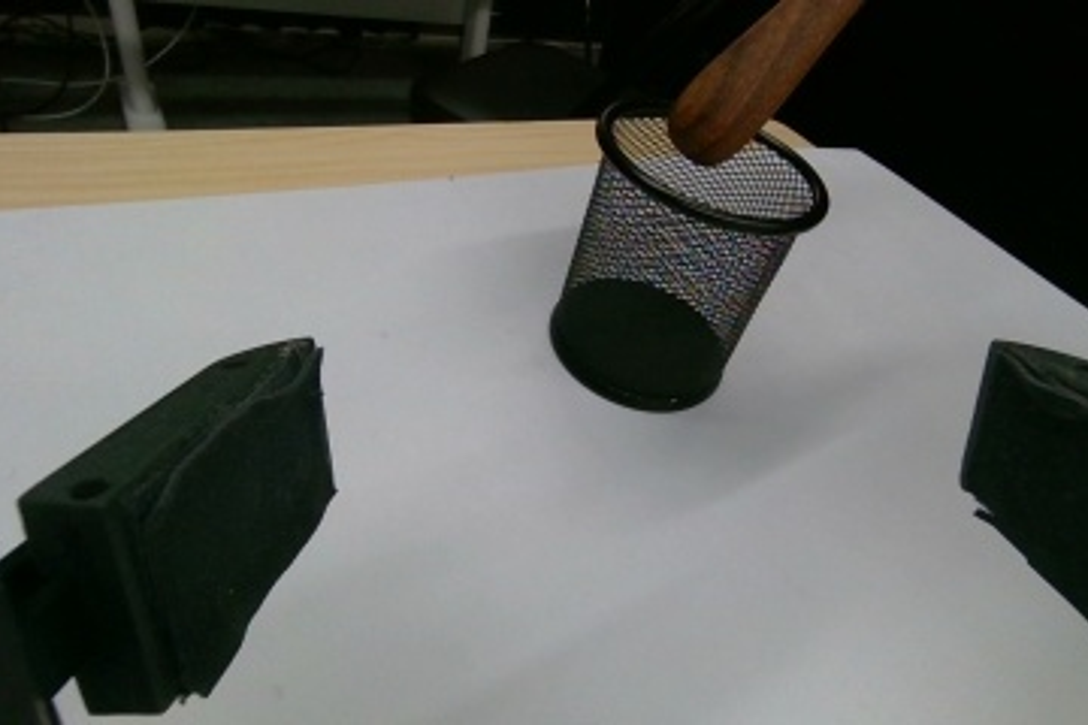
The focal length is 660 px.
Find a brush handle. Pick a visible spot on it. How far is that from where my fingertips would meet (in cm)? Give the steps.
Where the fingertips would meet: at (663, 374), depth ≈ 11.2 cm
Brush handle: at (729, 98), depth ≈ 22.3 cm
Forward = object depth - fingertip depth = 22.3 - 11.2 = 11.1 cm
Right of the fingertips ≈ 3.3 cm
Down from the fingertips ≈ -9.2 cm
Total distance = √(forward² + right² + down²) = √(11.1² + 3.3² + (-9.2)²) = 14.8 cm
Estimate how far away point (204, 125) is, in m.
1.466
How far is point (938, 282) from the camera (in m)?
0.442
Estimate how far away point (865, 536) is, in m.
0.263
